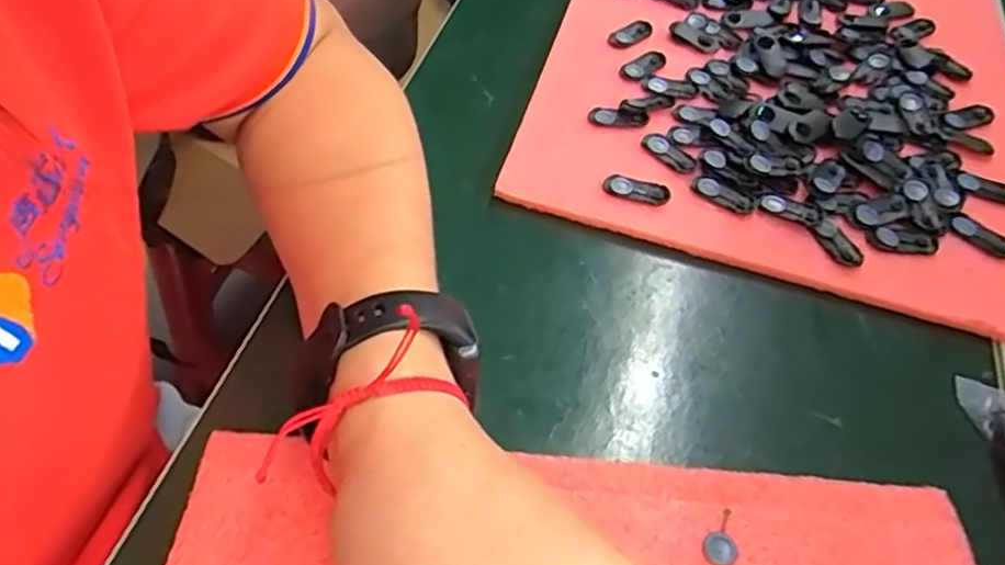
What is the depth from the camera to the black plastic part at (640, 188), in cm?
35.9
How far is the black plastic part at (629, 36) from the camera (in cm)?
44.1
